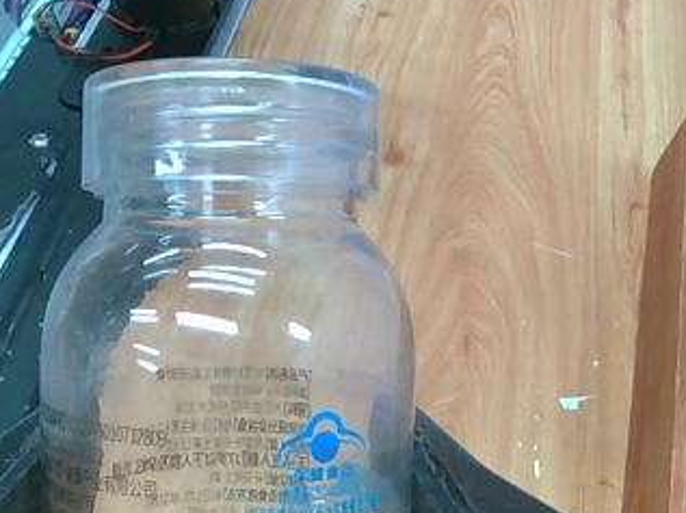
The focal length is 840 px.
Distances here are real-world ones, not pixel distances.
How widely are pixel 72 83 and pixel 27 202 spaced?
9.2 centimetres

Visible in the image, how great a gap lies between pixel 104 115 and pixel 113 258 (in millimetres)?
17

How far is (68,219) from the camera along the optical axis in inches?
16.96

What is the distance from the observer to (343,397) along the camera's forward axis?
0.09 metres

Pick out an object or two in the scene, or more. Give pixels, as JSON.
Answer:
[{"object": "clear pill bottle", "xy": [223, 509]}]

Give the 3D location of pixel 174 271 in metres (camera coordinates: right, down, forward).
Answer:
(-0.019, 0.002, 0.092)

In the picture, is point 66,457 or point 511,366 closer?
point 66,457

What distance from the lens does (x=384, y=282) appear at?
102 millimetres

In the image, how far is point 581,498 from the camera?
15.04 inches

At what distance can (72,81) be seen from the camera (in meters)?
0.49

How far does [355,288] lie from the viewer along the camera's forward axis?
0.10 meters

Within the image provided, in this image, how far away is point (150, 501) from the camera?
8.9cm

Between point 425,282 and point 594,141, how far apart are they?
161mm

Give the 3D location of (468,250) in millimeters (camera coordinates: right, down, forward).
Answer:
(67, -3, 462)

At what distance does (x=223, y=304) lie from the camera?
0.09m

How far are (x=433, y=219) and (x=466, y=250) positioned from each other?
2.5cm

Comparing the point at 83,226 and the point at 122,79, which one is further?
the point at 83,226

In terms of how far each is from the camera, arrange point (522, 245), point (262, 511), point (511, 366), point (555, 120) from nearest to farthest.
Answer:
point (262, 511)
point (511, 366)
point (522, 245)
point (555, 120)
